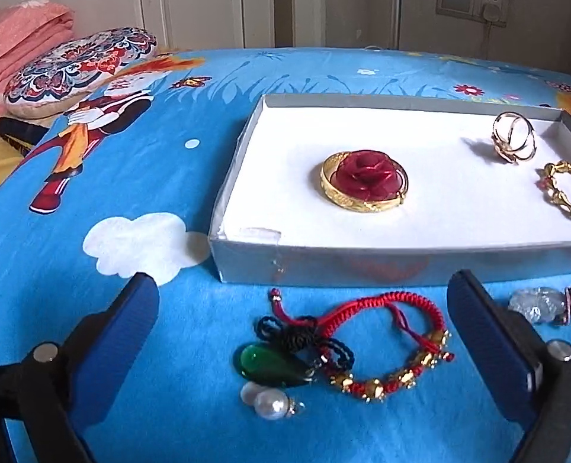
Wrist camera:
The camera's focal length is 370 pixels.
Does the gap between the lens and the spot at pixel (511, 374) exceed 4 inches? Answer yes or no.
no

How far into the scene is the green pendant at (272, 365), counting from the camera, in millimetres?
Depth: 152 millimetres.

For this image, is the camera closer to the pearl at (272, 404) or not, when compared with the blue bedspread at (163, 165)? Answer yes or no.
yes

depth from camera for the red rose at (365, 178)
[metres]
That's 0.221 metres.

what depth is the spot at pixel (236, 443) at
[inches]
Maybe 5.2 inches.

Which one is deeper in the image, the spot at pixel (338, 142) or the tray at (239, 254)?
The spot at pixel (338, 142), it's more distant.

